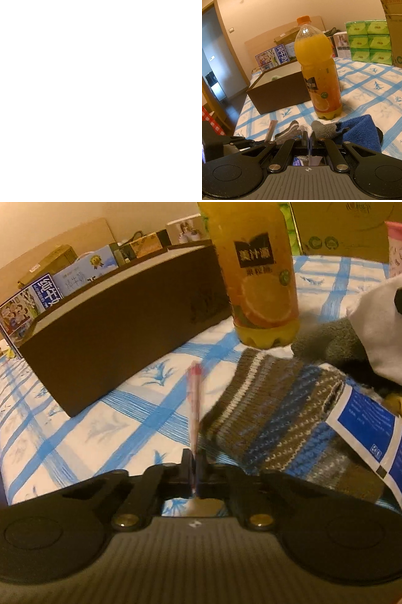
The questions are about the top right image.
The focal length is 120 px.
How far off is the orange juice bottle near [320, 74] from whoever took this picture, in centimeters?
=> ~25.0 cm
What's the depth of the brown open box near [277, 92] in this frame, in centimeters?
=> ~40.8 cm
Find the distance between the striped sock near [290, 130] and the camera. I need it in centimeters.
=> ~27.7 cm
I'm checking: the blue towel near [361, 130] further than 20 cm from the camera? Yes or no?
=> no
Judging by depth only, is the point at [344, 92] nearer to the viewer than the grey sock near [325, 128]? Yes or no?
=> no
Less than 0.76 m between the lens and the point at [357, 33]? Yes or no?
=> yes
